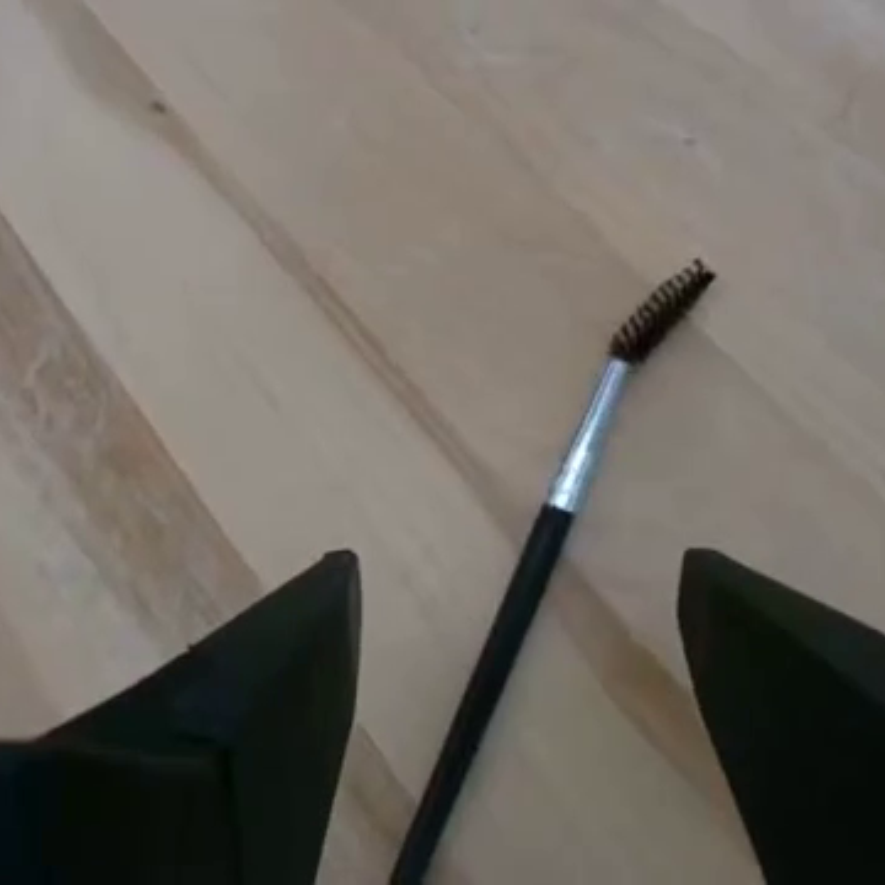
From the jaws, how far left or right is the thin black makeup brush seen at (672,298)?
Just about 32 millimetres to the right.
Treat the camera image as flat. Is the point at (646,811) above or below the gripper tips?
The point at (646,811) appears below the gripper tips in the camera image.
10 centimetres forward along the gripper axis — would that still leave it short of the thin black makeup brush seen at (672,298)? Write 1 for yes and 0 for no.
0
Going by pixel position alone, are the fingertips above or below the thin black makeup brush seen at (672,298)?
The fingertips appear below the thin black makeup brush seen at (672,298) in the picture.
